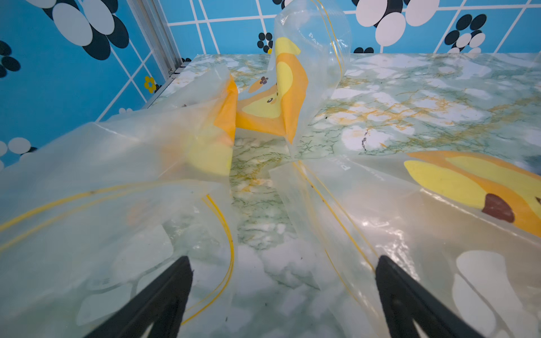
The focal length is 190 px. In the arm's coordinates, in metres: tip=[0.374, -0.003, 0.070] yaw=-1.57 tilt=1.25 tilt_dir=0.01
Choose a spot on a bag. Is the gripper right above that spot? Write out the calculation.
Bag: pixel (280, 101)
Spot straight below the gripper: (282, 298)
Offset right in the picture ≈ 0.001 m
Offset up in the picture ≈ 0.124 m
Picture right, in the arm's axes = (cos(yaw), sin(yaw)) = (cos(-1.57), sin(-1.57)) = (0.001, -1.000)
Picture up, in the arm's axes = (-sin(yaw), cos(yaw)) = (1.000, 0.001)
Move = offset right × picture right + offset up × picture up = 0.001 × (0.001, -1.000) + 0.124 × (1.000, 0.001) = (0.124, -0.001) m
Target = tip + move = (0.374, -0.003) + (0.124, -0.001) = (0.498, -0.004) m
Length of the move = √(0.124² + (-0.001)²) = 0.124 m
Lined up (within 0.02 m)? 0.124 ≥ 0.02, so no
